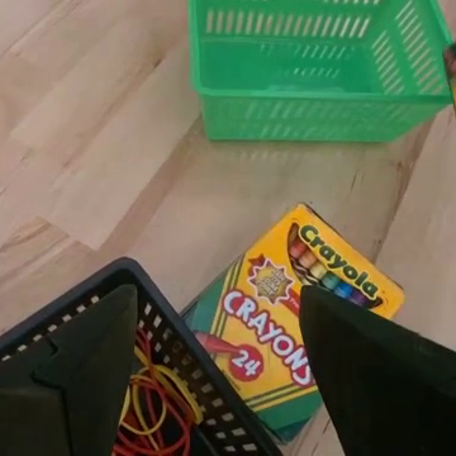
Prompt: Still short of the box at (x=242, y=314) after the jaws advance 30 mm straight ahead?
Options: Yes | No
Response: Yes

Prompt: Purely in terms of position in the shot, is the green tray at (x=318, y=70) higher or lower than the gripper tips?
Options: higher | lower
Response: higher

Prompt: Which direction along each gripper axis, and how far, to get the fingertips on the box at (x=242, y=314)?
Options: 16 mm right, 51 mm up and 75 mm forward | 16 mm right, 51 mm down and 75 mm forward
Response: 16 mm right, 51 mm down and 75 mm forward

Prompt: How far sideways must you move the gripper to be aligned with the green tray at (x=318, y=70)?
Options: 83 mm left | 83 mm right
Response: 83 mm right

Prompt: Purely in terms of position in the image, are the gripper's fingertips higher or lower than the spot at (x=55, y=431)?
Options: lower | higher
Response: higher

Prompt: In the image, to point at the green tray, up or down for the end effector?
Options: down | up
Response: up

